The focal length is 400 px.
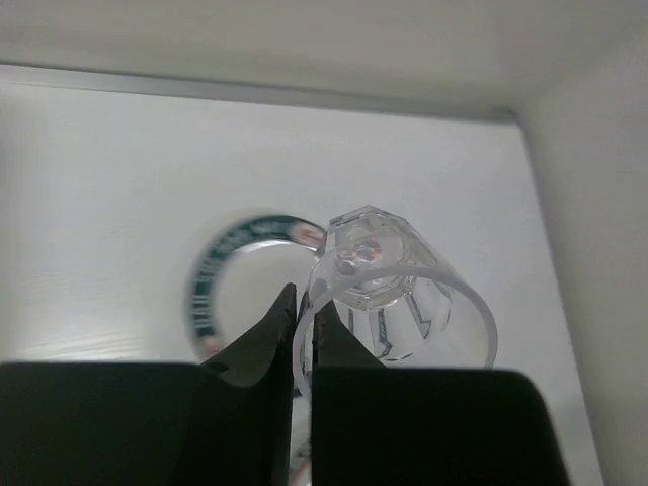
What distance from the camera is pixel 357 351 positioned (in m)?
0.086

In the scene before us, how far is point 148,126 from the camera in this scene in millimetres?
438

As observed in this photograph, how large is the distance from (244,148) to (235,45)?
0.112 m

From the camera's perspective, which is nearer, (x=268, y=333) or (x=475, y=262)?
(x=268, y=333)

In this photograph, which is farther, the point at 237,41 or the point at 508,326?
the point at 508,326

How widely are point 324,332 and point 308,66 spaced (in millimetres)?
458

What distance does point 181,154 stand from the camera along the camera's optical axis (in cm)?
44.6

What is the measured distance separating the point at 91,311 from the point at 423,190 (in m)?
0.436

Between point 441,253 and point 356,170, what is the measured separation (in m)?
0.166

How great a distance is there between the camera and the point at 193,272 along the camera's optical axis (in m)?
0.425

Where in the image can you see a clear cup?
[390,294]

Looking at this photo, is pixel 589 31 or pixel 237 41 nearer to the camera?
pixel 237 41

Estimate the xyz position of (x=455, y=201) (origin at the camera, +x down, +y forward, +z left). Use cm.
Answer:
(-6.6, 58.7, -19.4)

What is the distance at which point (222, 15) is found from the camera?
38.4 centimetres

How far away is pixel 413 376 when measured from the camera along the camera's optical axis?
34 mm

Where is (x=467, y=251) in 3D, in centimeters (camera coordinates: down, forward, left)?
(0.7, 57.6, -20.8)

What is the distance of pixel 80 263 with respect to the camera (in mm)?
386

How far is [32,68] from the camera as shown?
0.406m
